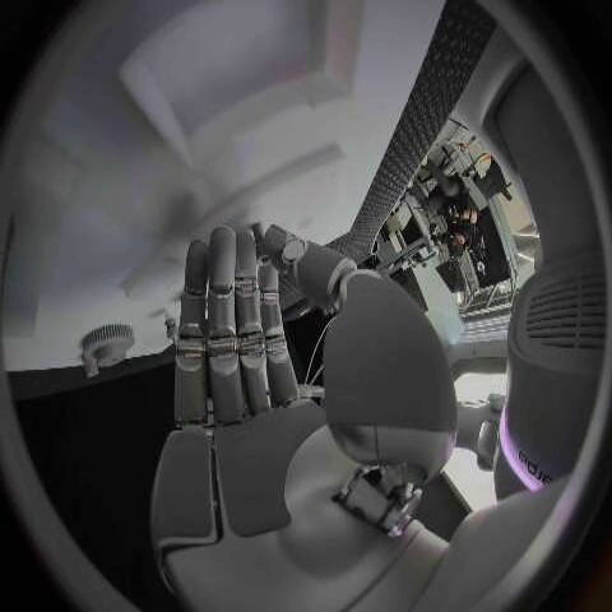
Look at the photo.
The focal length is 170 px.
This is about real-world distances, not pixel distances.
est. distance pixel (338, 117) to pixel (355, 145):
3.1 centimetres
straight-line distance pixel (441, 270) to pixel (232, 196):
343.3 centimetres
pixel (338, 117) camera depth:
7.5 centimetres
pixel (406, 281) z distance from camera:
116.0 centimetres
pixel (232, 196) vs pixel (313, 114) closest:
pixel (313, 114)
